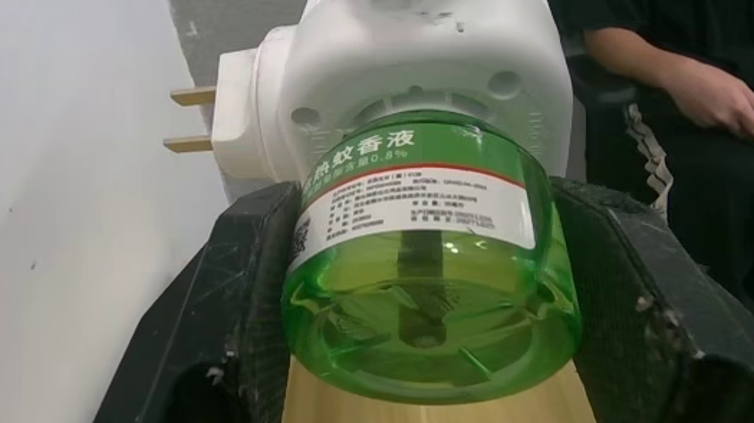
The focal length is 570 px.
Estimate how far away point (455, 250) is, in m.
0.066
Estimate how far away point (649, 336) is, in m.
0.061
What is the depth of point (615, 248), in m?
0.070
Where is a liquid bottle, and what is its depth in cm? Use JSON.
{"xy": [428, 291], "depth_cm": 6.8}
